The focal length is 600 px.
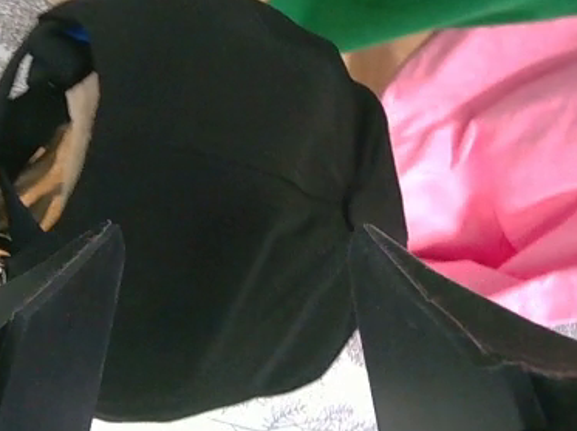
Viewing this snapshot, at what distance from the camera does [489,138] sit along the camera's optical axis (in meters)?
0.470

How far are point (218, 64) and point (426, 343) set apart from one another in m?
0.134

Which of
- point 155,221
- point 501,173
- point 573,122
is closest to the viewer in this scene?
point 155,221

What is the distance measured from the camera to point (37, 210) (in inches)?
8.30

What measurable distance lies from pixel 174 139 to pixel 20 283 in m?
0.090

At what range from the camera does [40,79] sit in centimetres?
21.4

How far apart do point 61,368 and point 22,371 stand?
0.018 metres

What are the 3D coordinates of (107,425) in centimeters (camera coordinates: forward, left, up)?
(39.5, 11.8, -13.7)

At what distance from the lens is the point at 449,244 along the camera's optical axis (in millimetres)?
525

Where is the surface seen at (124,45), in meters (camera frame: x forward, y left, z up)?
(0.197, 0.056, 0.058)

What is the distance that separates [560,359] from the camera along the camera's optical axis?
7.4cm

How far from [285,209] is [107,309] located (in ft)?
0.242

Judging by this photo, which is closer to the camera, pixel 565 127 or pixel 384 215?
pixel 384 215

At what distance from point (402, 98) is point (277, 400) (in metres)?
0.261

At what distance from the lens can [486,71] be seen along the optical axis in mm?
461

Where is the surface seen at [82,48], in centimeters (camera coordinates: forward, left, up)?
(20.8, 7.4, 6.0)

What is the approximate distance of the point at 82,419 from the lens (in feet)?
0.387

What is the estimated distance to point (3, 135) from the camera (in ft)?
0.691

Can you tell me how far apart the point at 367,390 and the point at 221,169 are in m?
0.376

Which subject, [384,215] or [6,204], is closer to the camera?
[6,204]

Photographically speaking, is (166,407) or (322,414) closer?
(166,407)

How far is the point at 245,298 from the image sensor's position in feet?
0.645

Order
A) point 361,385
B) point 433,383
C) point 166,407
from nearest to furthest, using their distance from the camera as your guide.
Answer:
point 433,383 → point 166,407 → point 361,385
